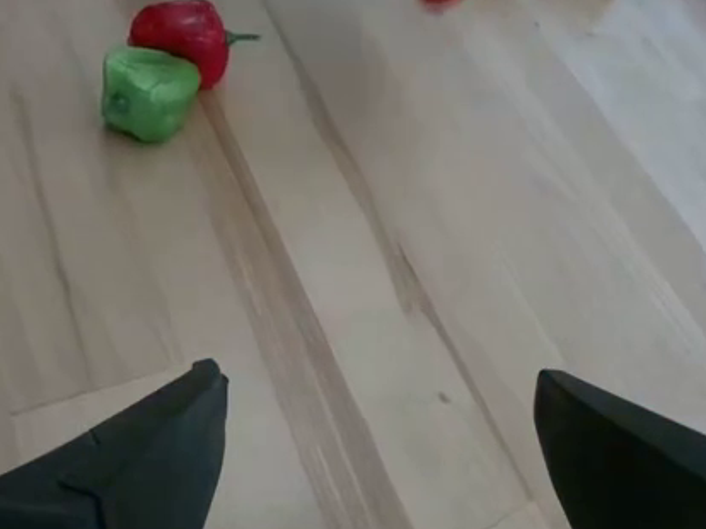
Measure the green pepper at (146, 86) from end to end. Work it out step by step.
Physical size ≈ 3.2 cm
Edges: (128, 132), (160, 51)
Apparent size = √((160 − 128)² + (132 − 51)²) = 87 px
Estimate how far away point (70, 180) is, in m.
0.180
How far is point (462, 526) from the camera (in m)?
0.171
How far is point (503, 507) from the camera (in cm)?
17.9
